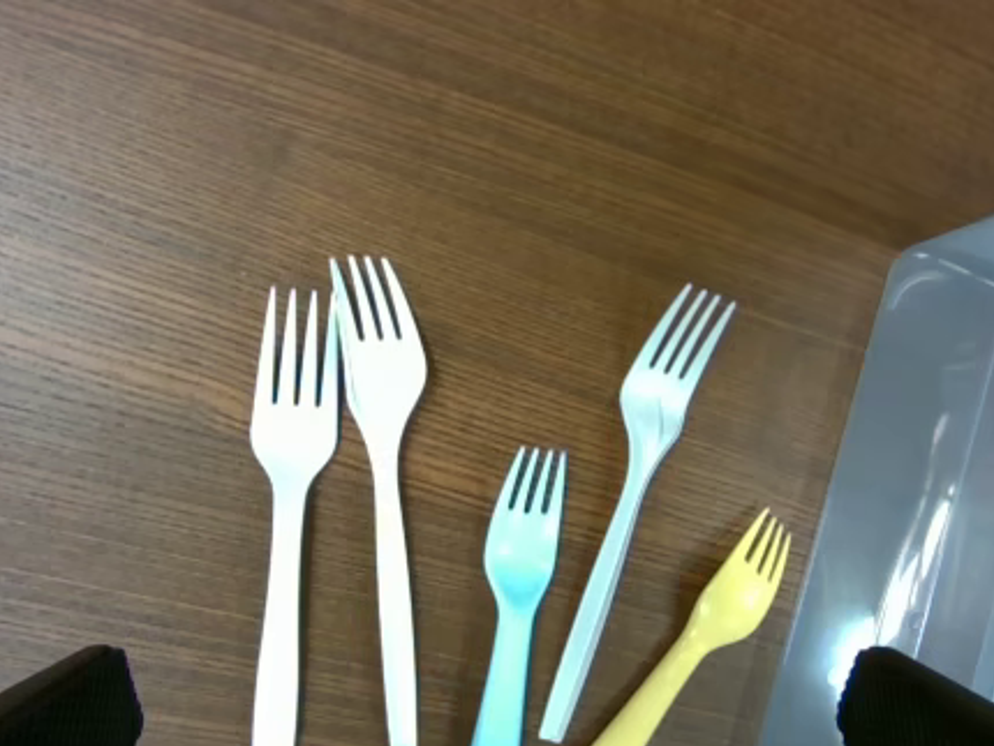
**Question:** distance left right from fingers to the white fork at (x=297, y=407)? Tell me briefly.
**Answer:** Something like 6.4 cm to the left.

**Question:** Does the pale yellow fork at (x=733, y=603) lie closer than 30 cm to the tips of the claw?
**Answer:** yes

**Question:** Is the gripper going to be short of the white fork at (x=297, y=407) even after moving 6 cm in the direction it points?
**Answer:** yes

